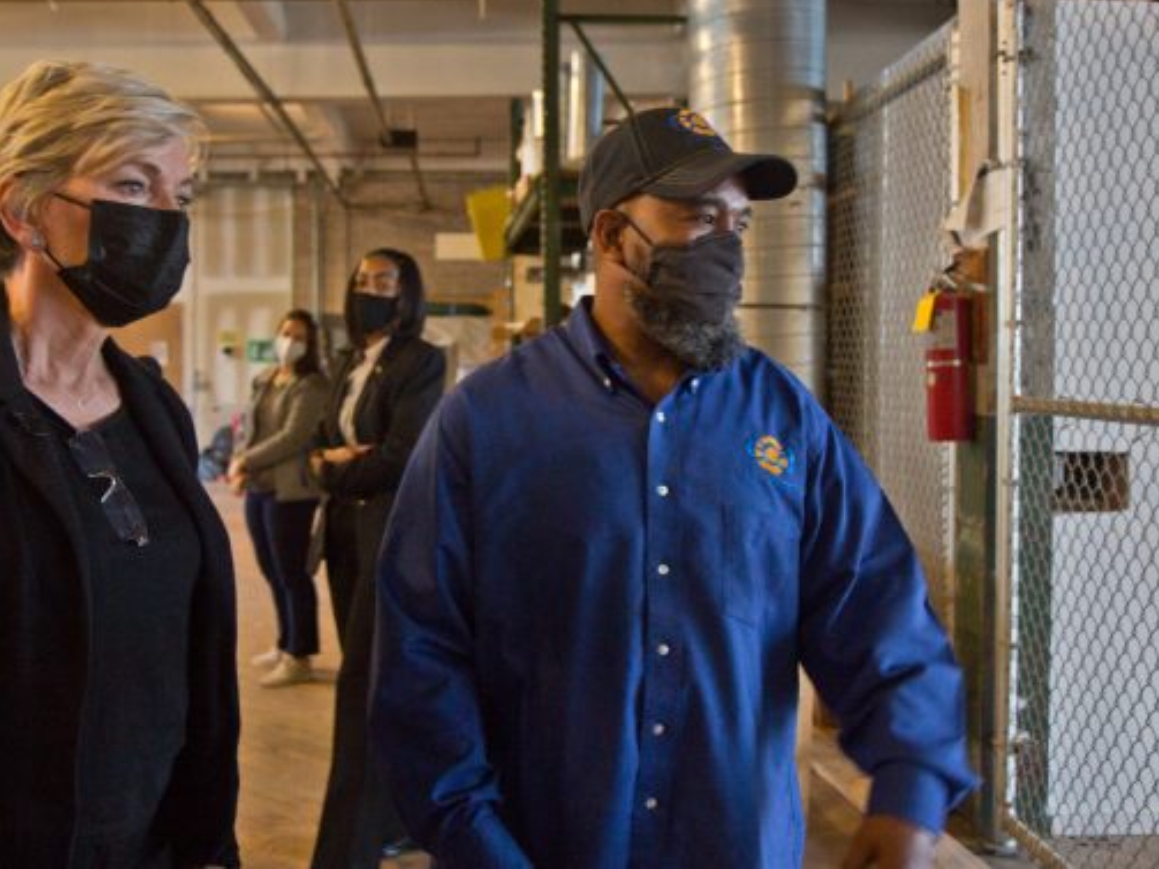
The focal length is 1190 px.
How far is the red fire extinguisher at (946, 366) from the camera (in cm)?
306.2
